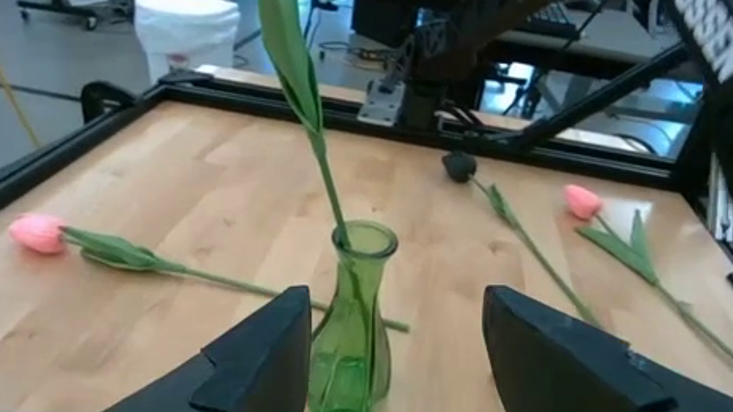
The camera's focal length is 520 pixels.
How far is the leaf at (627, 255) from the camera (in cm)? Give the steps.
Real span: about 9.0 cm
Edges: (585, 225), (656, 276)
Apparent span = sqrt((656 - 585)^2 + (276 - 225)^2) = 87 px
Depth = focal length * real span / apparent span = 520 * 9.0 / 87 = 53.8 cm
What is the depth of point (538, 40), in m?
1.097
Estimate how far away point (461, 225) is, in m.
0.554
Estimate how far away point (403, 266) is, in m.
0.479
